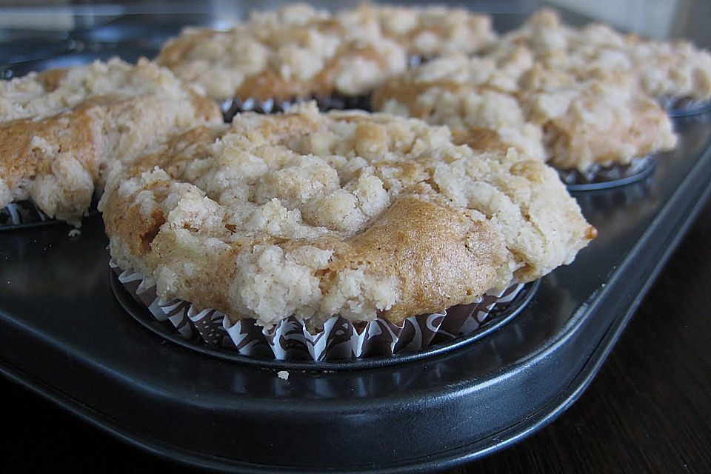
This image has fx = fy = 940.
Is the muffin @ (336, 218) less than 38 centimetres from the camera?
=> Yes
How far is point (675, 401) from where the picture was taken? [centimeters] Round it. Digits only.
=> 17
Estimate the distance from the camera to the paper cupcake liner @ (322, 340). [centimeters] Round it. Digits only.
=> 15
From this vantage point, how far off is point (574, 303)? [centimeters] Round it. Digits only.
=> 17
please estimate depth for point (38, 374)
[centimeters] Round it. Digits only.
=> 16
Is the gap between the camera and point (701, 365) smaller than 7.4 centimetres?
=> No
